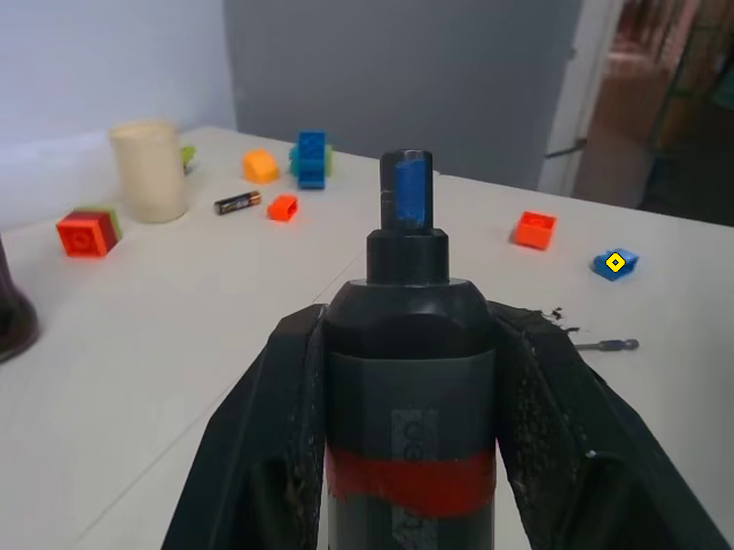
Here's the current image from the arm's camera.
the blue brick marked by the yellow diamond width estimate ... 3 centimetres.
